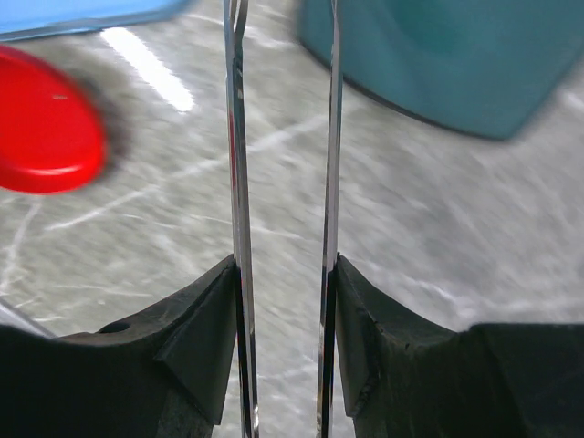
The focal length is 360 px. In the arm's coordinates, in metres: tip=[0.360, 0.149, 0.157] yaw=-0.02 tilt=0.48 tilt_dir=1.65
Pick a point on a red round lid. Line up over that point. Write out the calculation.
Red round lid: pixel (51, 131)
Spot straight below the gripper: (303, 169)
Offset right in the image ≈ -0.190 m
Offset up in the image ≈ 0.032 m
Image right, in the arm's axes = (cos(yaw), sin(yaw)) = (cos(-0.02), sin(-0.02)) = (1.000, -0.020)
Image up, in the arm's axes = (-sin(yaw), cos(yaw)) = (0.020, 1.000)
Move = offset right × image right + offset up × image up = -0.190 × (1.000, -0.020) + 0.032 × (0.020, 1.000) = (-0.189, 0.036) m
Goal = tip + move = (0.360, 0.149) + (-0.189, 0.036) = (0.171, 0.185) m
Length of the move = √((-0.189)² + 0.036²) = 0.192 m
Lined up before the move (within 0.02 m)? 0.192 ≥ 0.02, so no
